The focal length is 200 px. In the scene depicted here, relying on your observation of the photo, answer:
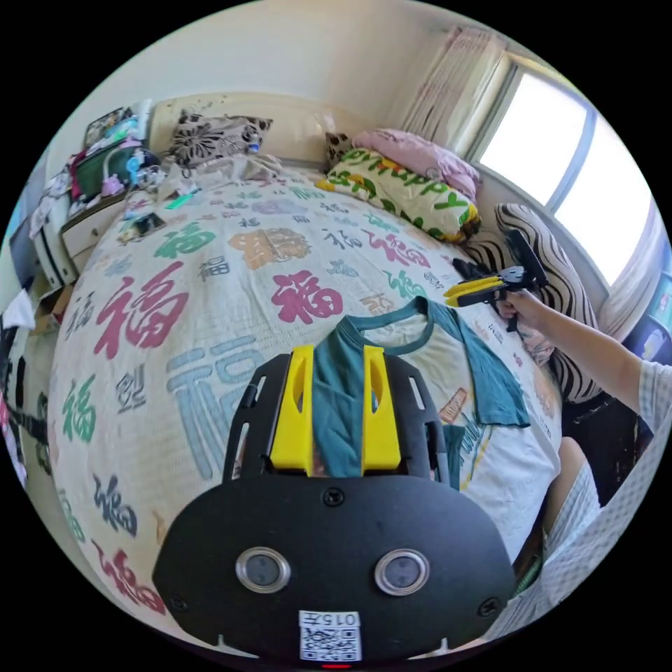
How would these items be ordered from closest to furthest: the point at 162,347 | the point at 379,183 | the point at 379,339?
the point at 162,347
the point at 379,339
the point at 379,183

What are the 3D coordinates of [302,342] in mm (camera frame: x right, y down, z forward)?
(-53, -1, 279)

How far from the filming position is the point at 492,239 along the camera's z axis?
2.623 ft

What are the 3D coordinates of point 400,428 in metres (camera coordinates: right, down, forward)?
(0.024, 0.033, 0.071)

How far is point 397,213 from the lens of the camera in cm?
86.0

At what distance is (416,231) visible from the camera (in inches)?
31.13

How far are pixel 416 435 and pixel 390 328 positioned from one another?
0.29 m

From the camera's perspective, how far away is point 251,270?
337 mm

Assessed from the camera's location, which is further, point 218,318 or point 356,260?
point 356,260

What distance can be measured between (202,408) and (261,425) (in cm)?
17.4

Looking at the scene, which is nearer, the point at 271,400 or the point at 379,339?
the point at 271,400

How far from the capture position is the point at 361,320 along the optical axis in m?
0.33

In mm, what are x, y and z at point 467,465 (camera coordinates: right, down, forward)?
(200, 191, 232)

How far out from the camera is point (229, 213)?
1.511 feet

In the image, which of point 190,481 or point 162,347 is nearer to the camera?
point 190,481

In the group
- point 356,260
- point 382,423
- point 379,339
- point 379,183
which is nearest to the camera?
point 382,423

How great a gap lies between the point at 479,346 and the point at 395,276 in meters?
0.26

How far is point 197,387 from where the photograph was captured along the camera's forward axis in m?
0.20

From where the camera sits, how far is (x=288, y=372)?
97 millimetres

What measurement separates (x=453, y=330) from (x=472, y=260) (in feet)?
2.53

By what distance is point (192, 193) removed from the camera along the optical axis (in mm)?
518

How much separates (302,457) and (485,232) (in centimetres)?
134.5

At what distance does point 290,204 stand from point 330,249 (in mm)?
328
